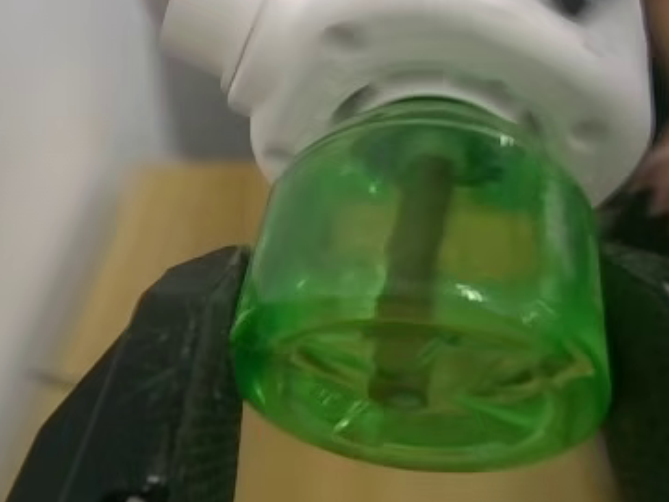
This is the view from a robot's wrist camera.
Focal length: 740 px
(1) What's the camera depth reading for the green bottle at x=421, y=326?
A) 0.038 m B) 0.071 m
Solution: B
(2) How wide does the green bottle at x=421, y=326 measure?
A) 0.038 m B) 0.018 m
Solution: A
